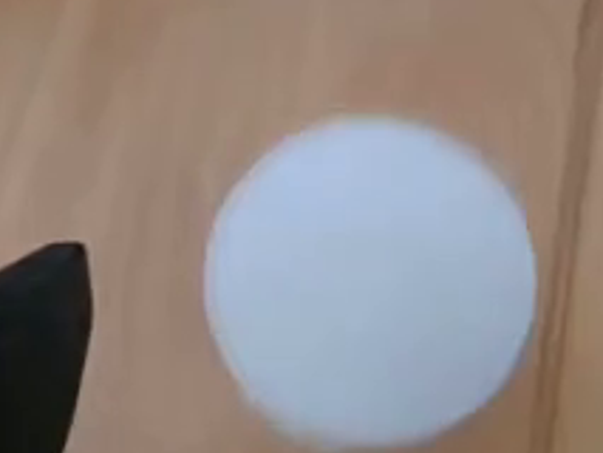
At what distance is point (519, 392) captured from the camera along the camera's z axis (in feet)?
0.60

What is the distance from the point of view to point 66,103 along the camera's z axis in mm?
208

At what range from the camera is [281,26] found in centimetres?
20.5

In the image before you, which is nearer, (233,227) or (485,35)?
(233,227)

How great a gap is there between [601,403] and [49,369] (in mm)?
120

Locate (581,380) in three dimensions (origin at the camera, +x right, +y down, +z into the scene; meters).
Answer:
(0.054, 0.029, 0.181)

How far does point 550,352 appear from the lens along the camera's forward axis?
183mm

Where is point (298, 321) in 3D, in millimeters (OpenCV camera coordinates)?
(0, 12, 124)

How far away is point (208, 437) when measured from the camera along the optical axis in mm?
188

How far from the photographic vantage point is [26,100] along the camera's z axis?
210mm

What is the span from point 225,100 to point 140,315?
0.05 m

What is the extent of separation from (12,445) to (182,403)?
4.08 inches

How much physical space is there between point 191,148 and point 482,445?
0.09m

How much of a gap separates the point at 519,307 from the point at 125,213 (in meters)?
0.10

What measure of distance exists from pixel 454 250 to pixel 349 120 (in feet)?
0.26

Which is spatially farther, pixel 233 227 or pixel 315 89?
pixel 315 89

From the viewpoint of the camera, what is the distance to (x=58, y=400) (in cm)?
9.8

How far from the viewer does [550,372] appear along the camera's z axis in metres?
0.18

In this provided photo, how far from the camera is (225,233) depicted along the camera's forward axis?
5.07 inches

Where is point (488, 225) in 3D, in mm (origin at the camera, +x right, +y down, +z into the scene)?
(25, 0, 124)
